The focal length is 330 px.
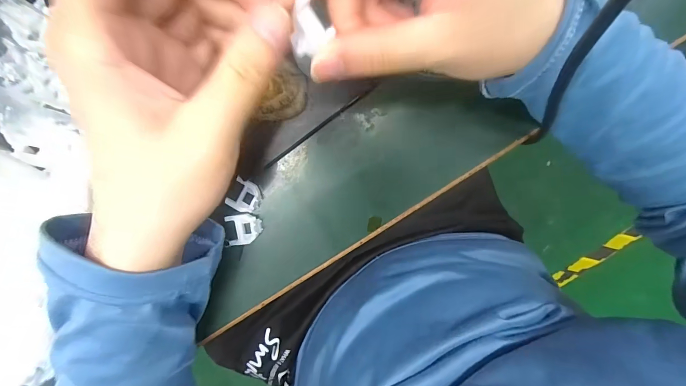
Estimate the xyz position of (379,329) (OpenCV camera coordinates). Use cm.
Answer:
(3.6, 13.3, 32.3)

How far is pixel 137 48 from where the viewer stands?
0.419 ft

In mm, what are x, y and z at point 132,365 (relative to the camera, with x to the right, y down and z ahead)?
(-112, 91, 176)

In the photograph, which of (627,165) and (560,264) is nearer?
(627,165)

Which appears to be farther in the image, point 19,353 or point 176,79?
point 19,353

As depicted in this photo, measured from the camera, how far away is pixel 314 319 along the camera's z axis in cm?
40.9

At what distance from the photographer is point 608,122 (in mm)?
201

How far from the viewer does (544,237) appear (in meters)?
1.052

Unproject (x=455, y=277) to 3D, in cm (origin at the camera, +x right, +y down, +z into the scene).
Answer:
(11.5, 8.7, 33.9)

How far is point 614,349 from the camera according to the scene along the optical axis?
8.49 inches

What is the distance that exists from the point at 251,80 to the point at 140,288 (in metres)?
0.112

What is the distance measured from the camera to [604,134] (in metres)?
0.212

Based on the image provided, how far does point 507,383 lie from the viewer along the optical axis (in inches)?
9.26

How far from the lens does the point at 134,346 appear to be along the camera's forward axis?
0.562ft

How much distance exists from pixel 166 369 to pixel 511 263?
34.3cm

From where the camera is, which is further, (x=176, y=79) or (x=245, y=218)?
(x=245, y=218)

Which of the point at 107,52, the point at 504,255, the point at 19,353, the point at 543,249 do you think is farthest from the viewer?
the point at 543,249

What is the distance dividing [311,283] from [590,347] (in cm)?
29.3

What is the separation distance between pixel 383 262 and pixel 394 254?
1.6cm

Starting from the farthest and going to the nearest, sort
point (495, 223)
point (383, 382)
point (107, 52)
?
point (495, 223)
point (383, 382)
point (107, 52)

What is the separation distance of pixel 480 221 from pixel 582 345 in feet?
0.663

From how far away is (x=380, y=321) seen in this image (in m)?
0.327

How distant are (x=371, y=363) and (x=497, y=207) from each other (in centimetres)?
26.5
